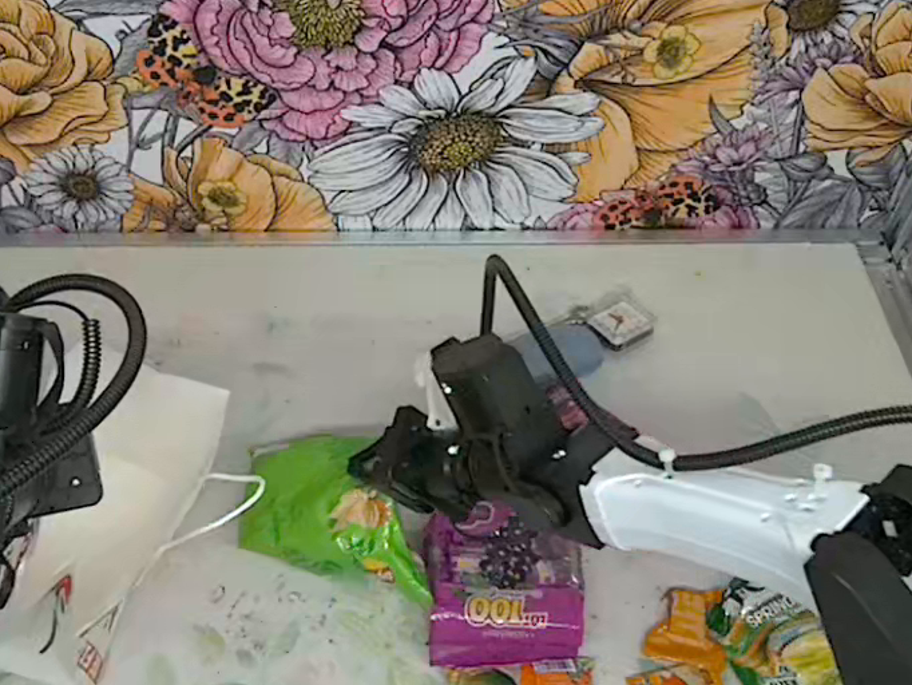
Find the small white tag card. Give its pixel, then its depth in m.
(618, 324), 1.125 m
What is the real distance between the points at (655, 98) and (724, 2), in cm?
12.6
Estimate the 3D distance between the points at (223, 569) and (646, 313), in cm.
53.5
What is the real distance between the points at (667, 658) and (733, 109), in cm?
60.8
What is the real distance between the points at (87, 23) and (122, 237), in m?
0.305
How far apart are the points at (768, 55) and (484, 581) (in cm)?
63.8
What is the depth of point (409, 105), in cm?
112.5
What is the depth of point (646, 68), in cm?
109.4
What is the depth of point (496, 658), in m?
0.873
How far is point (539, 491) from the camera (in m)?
0.692
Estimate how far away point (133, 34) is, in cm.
104.9
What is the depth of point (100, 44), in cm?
106.0
